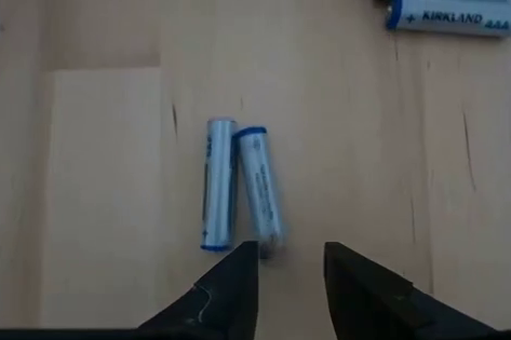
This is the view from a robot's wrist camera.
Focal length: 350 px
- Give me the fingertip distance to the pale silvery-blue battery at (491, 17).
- 0.102 metres
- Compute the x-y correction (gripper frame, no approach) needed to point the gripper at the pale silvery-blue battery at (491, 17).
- right: 0.067 metres / up: 0.070 metres
